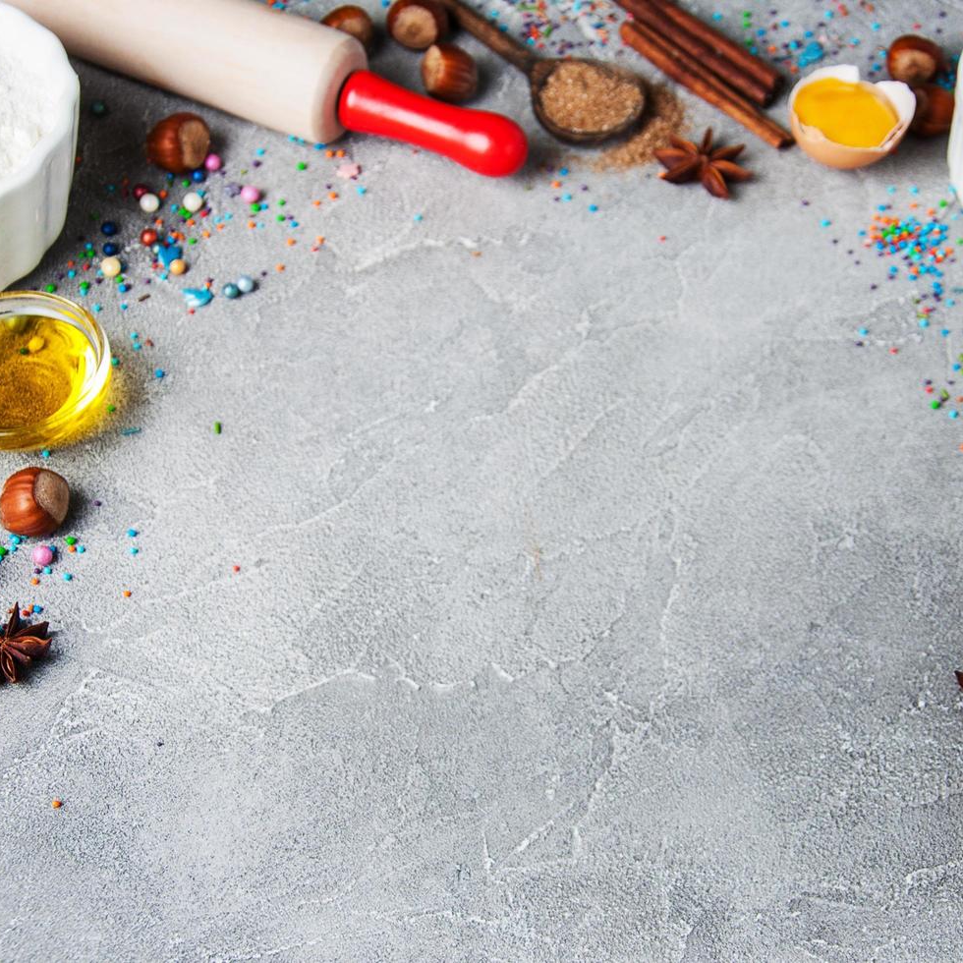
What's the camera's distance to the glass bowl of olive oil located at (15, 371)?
677 millimeters

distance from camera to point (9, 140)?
674 millimeters

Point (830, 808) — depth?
619 millimeters

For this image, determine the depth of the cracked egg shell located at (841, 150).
707 millimeters

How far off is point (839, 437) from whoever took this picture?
677 millimeters

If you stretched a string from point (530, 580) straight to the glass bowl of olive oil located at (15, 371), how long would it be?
181 millimeters

